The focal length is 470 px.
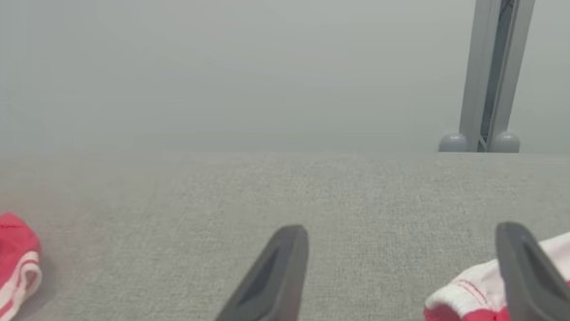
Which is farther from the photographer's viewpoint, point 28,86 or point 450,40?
point 28,86

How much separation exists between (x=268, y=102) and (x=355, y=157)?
322mm

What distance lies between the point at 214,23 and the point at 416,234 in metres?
0.447

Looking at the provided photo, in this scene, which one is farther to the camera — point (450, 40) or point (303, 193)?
point (450, 40)

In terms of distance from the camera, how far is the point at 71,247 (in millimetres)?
294

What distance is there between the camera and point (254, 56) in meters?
0.641

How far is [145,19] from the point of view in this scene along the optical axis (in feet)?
2.115

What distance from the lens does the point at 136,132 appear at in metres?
0.734

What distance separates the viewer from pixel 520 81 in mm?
593

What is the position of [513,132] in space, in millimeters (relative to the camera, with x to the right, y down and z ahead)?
(323, -43, 633)

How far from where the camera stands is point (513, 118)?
623 millimetres

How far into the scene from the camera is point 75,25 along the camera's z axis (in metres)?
0.667

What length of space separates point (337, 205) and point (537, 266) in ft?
0.735

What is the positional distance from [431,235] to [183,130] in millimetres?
512

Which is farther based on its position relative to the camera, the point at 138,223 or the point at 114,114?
the point at 114,114

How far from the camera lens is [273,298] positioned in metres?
0.083

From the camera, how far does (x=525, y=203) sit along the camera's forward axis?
283mm

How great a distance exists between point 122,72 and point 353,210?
1.586 feet

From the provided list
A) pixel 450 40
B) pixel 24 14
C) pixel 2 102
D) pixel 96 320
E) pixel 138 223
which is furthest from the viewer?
pixel 2 102

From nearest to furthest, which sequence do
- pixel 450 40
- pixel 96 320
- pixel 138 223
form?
pixel 96 320 < pixel 138 223 < pixel 450 40

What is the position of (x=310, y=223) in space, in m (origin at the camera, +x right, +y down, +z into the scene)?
(0.015, 0.038, 0.287)

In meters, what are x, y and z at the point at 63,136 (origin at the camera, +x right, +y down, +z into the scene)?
(-0.301, -0.030, 0.761)

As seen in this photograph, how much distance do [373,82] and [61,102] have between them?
420 mm
